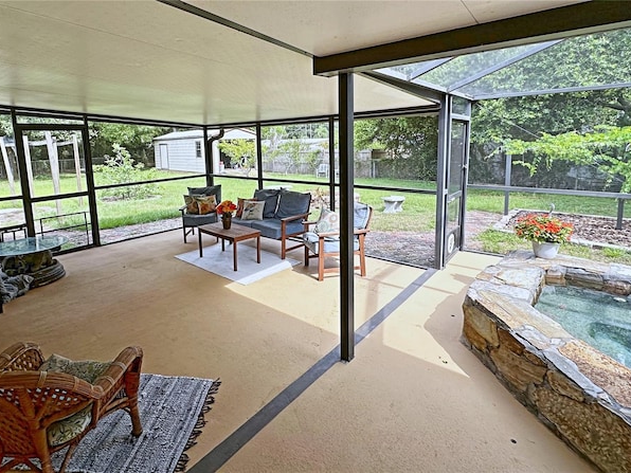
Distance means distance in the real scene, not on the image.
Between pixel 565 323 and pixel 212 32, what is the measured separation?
351 cm

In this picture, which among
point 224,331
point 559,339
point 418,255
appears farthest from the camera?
point 418,255

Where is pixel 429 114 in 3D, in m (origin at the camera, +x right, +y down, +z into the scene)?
(1.47, -1.57, 5.05)

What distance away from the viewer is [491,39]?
193cm

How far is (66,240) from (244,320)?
2633mm

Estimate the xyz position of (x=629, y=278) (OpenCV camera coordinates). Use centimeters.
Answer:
(302, 41, 373)

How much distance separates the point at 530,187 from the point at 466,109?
4.43 ft

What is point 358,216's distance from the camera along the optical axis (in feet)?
16.8

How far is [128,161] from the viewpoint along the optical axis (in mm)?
7515

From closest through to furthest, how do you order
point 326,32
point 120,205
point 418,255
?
point 326,32, point 418,255, point 120,205

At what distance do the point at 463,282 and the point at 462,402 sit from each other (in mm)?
2293

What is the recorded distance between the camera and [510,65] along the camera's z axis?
417 centimetres

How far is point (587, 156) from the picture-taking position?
4699 mm

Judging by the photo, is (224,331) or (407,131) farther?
(407,131)

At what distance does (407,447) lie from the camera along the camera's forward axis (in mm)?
2155

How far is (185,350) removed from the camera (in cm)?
322

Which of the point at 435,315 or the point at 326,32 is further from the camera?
the point at 435,315

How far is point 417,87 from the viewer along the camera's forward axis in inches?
155

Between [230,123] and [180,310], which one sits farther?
[230,123]

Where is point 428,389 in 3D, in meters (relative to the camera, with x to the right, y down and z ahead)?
(0.76, 1.03, 2.64)

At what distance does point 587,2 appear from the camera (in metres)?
1.66

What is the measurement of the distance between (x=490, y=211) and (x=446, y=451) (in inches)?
169

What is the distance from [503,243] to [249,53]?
15.5ft
